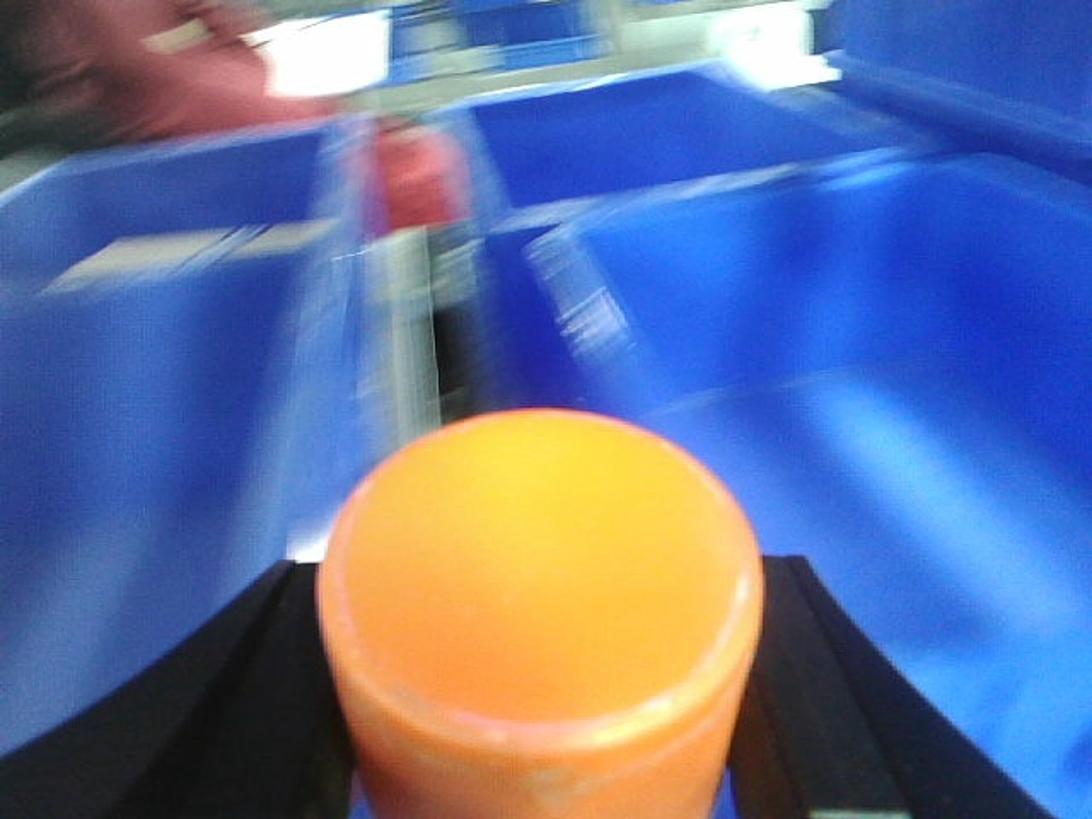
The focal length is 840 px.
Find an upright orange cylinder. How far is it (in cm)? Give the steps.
Position in the image: (540, 563)
Edges: (319, 614), (761, 614)
Size in pixels = 761 - 319 = 442 px
True size ≈ 4.6 cm
Depth = focal length · true size / size in pixels = 840 · 4.6 / 442 = 8.7 cm
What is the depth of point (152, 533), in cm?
58.5
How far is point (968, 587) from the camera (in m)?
0.478
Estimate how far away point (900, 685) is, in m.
0.086
